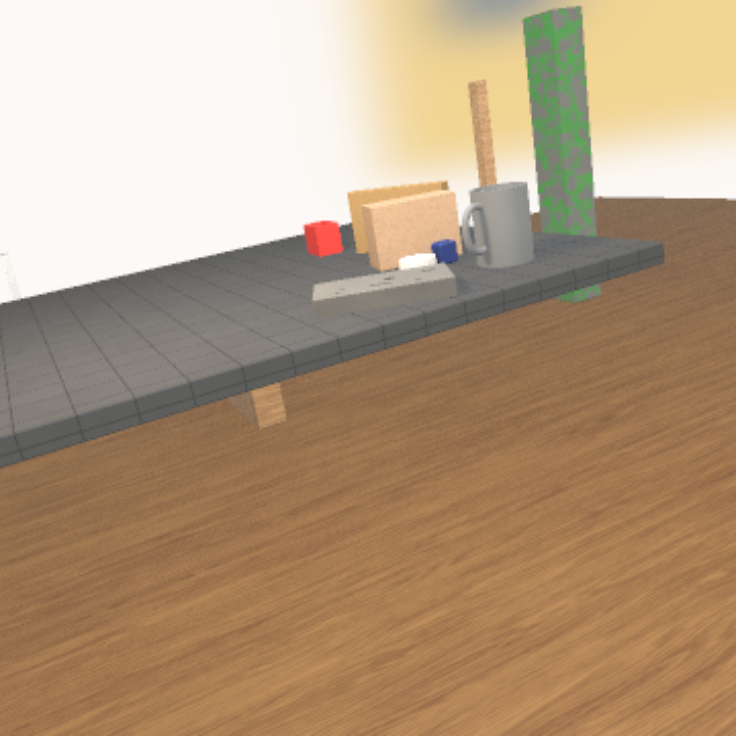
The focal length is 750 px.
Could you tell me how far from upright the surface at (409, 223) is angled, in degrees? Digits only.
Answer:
0
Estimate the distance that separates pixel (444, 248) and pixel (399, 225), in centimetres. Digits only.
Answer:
7.9
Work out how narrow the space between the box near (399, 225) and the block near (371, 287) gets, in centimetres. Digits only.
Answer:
12.9
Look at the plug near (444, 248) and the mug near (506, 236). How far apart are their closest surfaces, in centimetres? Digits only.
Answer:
4.0
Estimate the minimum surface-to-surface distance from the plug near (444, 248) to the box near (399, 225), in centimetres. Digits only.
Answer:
1.0
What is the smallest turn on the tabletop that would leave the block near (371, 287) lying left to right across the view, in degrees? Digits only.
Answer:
2
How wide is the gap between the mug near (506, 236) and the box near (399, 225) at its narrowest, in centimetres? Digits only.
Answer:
7.5
